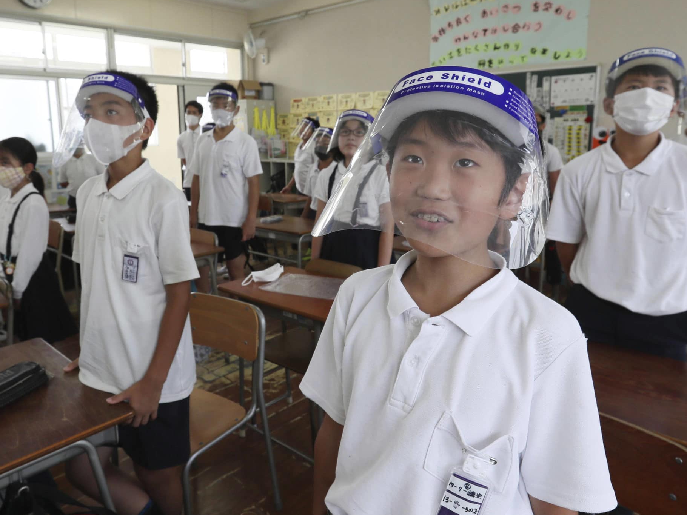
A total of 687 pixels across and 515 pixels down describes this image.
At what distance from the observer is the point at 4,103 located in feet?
19.2

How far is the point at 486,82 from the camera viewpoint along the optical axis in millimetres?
619

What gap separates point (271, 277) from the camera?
93.4 inches

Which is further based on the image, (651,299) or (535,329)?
(651,299)

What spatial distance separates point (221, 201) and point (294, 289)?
5.94 ft

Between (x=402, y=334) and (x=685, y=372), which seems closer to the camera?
(x=402, y=334)

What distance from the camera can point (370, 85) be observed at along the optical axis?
632 cm

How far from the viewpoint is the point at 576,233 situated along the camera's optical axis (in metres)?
1.76

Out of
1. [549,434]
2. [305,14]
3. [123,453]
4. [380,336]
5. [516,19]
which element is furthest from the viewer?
[305,14]

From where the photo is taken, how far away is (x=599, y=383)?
1.37 meters

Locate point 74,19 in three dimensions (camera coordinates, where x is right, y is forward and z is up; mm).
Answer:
(-3169, 6048, 2819)

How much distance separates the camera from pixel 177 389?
1.48 meters

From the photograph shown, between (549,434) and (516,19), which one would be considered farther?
(516,19)

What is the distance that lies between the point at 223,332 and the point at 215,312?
7 centimetres

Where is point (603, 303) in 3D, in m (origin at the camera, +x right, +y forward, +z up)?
(0.87, 1.64, -0.15)

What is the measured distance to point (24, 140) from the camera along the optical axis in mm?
2686

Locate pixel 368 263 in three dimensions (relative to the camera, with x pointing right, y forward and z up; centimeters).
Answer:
(13, 256, -3)

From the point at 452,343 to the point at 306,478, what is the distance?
5.16 ft

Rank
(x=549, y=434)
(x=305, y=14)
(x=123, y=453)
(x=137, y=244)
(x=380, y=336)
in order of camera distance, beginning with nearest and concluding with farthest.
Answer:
(x=549, y=434) → (x=380, y=336) → (x=137, y=244) → (x=123, y=453) → (x=305, y=14)

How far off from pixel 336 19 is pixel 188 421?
246 inches

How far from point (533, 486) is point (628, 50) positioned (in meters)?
4.82

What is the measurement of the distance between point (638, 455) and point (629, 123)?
1.07m

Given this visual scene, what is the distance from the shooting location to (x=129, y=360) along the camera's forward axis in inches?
55.8
